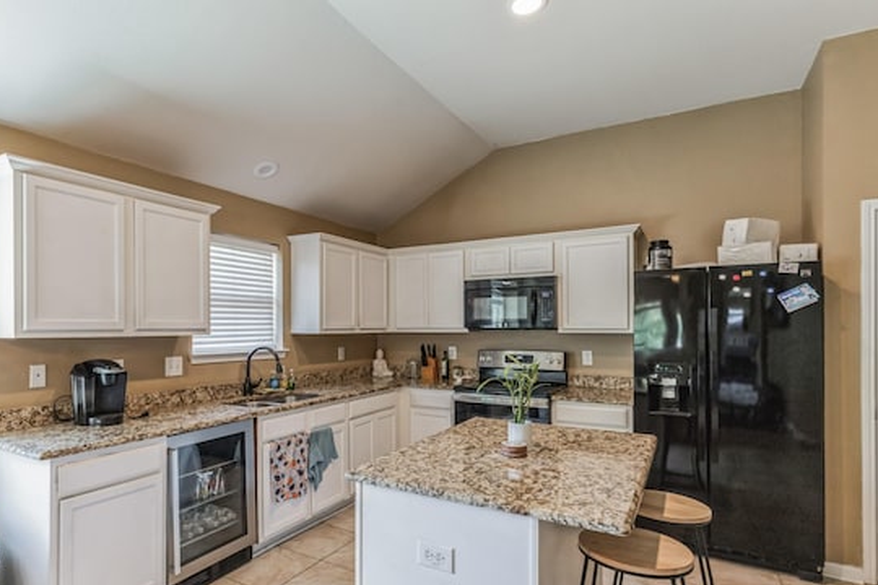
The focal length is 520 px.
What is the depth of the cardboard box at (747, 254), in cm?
320.3
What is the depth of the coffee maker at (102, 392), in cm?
266.4
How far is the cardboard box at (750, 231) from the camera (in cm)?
333.6
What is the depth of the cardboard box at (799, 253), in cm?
303.3
